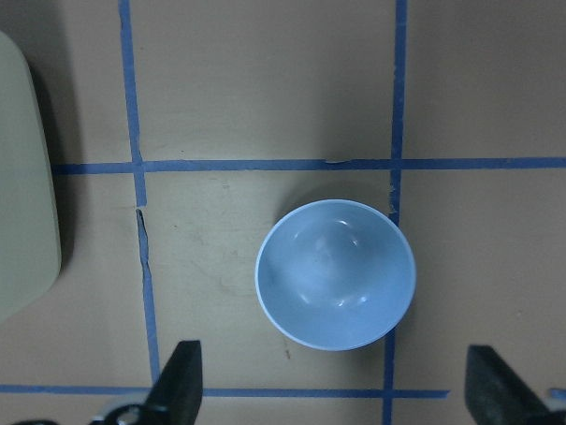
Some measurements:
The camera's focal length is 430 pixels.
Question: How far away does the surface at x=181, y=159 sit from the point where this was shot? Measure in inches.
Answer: The surface at x=181, y=159 sits about 16.1 inches away.

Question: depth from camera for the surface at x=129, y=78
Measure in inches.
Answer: The camera is 15.5 inches from the surface at x=129, y=78.

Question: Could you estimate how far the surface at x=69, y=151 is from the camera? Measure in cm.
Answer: Around 41.2 centimeters.

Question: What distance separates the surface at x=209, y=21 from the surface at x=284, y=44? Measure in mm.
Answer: About 69 millimeters apart.

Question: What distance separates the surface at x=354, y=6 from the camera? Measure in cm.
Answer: The depth is 37.3 centimeters.

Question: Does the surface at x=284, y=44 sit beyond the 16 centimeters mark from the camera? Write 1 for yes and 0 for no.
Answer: 1

